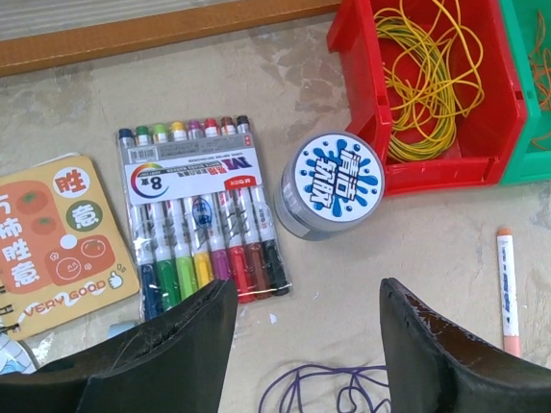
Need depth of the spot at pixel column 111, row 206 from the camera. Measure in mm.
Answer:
Roughly 307 mm.
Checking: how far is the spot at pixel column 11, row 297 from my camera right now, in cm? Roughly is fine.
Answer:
I'd say 28 cm.
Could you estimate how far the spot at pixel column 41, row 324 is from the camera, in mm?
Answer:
276 mm.
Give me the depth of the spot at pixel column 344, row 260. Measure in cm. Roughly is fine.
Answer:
Depth: 32 cm.
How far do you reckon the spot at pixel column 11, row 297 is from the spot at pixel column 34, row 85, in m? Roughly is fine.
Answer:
They're about 0.15 m apart.
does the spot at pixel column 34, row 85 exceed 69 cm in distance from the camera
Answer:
no
